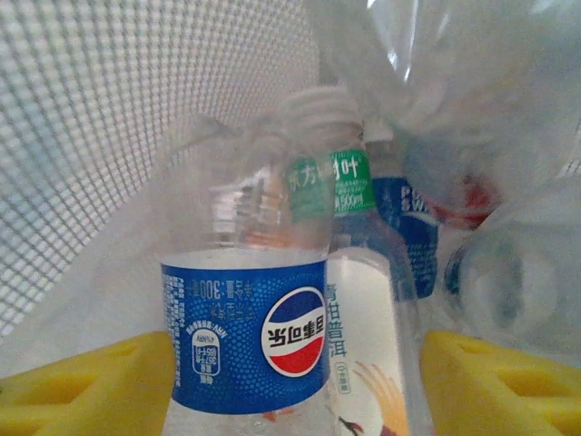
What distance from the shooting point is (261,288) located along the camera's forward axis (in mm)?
105

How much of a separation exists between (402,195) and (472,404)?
0.482ft

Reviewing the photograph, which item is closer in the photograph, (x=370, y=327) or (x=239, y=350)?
(x=239, y=350)

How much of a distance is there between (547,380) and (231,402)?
3.12 inches

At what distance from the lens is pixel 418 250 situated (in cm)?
20.8

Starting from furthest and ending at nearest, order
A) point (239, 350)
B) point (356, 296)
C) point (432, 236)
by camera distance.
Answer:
point (432, 236) > point (356, 296) > point (239, 350)

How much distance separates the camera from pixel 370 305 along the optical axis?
0.145 meters

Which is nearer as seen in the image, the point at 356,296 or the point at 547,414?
the point at 547,414

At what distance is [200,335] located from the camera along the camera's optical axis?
0.342ft

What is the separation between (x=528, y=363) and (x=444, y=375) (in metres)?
0.017

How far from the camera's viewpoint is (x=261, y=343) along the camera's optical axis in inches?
4.13

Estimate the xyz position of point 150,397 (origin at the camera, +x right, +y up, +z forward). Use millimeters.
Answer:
(-32, -41, 80)

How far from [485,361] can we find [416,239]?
0.459 feet

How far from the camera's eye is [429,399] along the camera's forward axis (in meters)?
0.089

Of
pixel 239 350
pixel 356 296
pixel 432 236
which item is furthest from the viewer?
pixel 432 236

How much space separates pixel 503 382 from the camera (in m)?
0.065

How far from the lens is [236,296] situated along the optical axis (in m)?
0.104

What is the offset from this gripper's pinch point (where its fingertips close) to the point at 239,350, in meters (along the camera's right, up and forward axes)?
(-0.017, -0.004, 0.010)

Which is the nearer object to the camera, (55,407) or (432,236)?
(55,407)

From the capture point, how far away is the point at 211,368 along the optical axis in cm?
10.4

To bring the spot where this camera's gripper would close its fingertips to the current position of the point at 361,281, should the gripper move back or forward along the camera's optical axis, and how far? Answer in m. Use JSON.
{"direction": "forward", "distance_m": 0.052}

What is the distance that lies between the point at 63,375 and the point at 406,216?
177 mm

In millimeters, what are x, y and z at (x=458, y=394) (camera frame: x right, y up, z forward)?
(35, -37, 74)

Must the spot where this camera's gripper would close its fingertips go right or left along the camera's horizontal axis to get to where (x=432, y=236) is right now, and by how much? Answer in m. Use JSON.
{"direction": "right", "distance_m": 0.084}

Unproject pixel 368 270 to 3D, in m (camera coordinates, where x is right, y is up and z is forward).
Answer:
(0.032, -0.022, 0.147)

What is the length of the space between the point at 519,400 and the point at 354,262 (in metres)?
0.090

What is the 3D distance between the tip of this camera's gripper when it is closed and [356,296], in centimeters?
5.7
